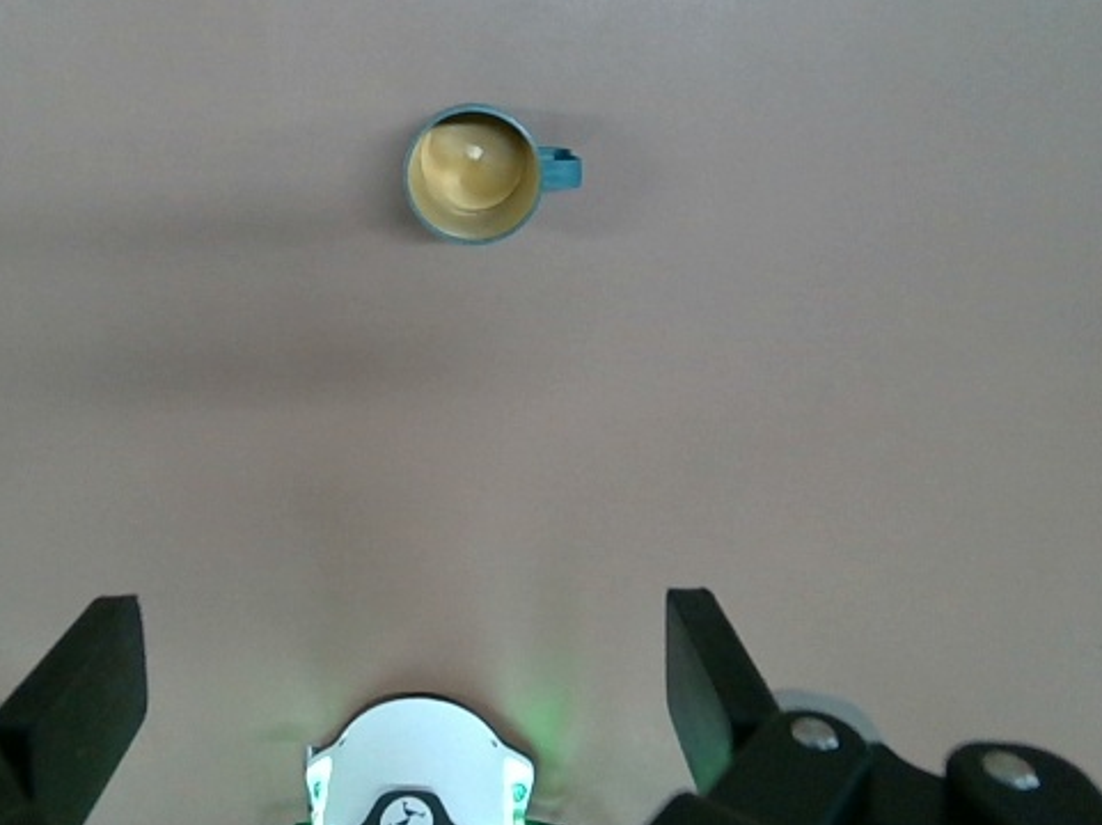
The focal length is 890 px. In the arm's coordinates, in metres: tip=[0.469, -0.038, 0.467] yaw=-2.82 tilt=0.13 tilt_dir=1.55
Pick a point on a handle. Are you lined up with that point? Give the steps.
Handle: pixel (557, 161)
Where the gripper would land: (470, 214)
Offset right in the picture ≈ 0.058 m
Offset up in the picture ≈ 0.038 m
Picture right, in the arm's axes = (cos(yaw), sin(yaw)) = (cos(-2.82), sin(-2.82)) = (-0.949, -0.316)
Picture up, in the arm's axes = (-sin(yaw), cos(yaw)) = (0.316, -0.949)
Move = offset right * picture right + offset up * picture up = 0.058 * (-0.949, -0.316) + 0.038 * (0.316, -0.949) = (-0.043, -0.054) m
New position = tip + move = (0.469, -0.038) + (-0.043, -0.054) = (0.426, -0.092) m
Distance to move = sqrt((-0.043)^2 + (-0.054)^2) = 0.069 m
Lined up (within 0.02 m)? 0.069 >= 0.02, so no
